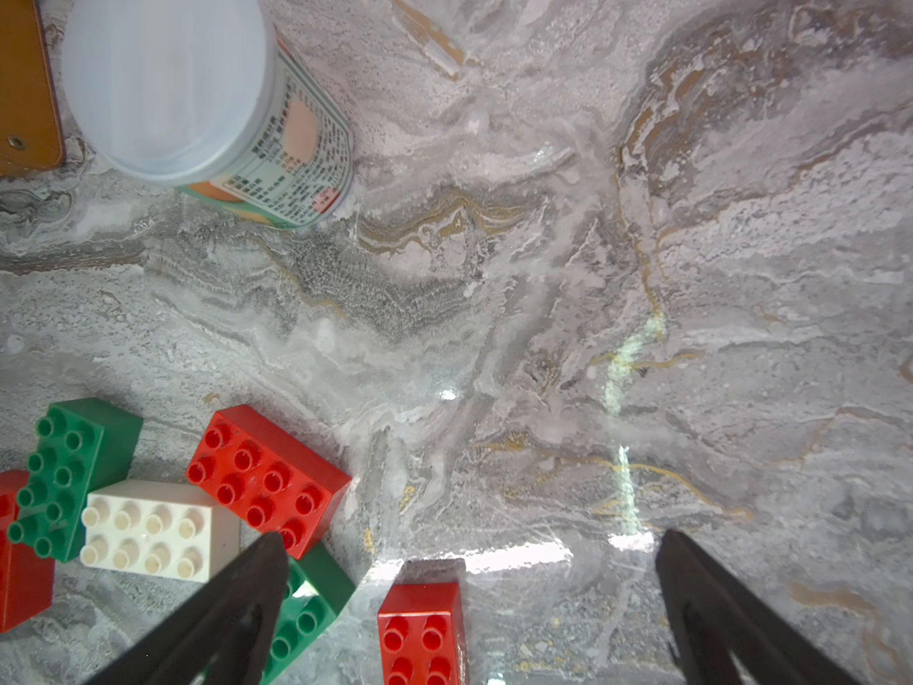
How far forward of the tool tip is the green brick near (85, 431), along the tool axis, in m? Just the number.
0.074

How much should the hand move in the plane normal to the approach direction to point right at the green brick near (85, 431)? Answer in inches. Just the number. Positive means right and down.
[-6.9, 1.1]

